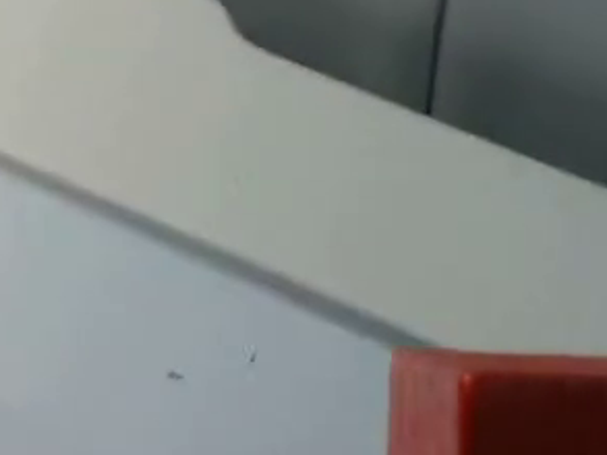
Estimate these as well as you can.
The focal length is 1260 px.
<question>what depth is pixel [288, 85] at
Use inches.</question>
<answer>31.9 inches.</answer>
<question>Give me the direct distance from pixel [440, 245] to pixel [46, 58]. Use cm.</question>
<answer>28.6 centimetres.</answer>
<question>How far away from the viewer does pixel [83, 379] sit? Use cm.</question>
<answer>65.7 centimetres.</answer>
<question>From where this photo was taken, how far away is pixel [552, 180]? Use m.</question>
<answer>0.768 metres.</answer>
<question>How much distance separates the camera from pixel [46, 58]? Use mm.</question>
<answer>816 millimetres.</answer>
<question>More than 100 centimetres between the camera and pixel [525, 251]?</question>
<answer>No.</answer>
